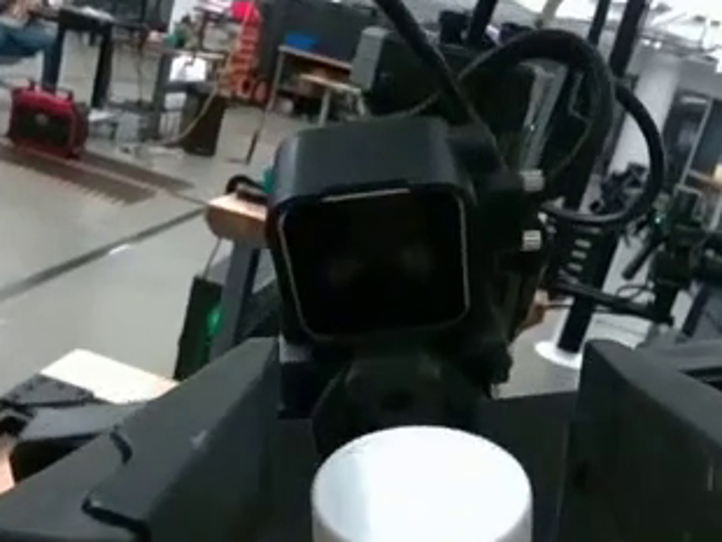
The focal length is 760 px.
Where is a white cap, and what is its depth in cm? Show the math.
Position in the image: (420, 487)
Edge pixels: (313, 516), (529, 516)
Size in pixels = 529 − 313 = 216 px
True size ≈ 2.5 cm
Depth = focal length × true size ÷ size in pixels = 760 × 2.5 ÷ 216 = 8.8 cm
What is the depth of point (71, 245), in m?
3.602
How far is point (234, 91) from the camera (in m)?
5.471
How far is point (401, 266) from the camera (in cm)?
17.4
